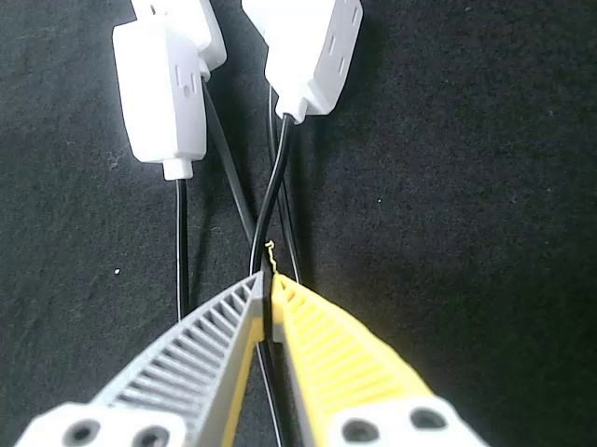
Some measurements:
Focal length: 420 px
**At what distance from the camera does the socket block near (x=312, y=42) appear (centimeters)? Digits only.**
14.1

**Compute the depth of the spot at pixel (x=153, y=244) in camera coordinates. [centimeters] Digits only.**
17.6

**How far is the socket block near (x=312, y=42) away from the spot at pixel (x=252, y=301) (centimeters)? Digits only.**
8.7

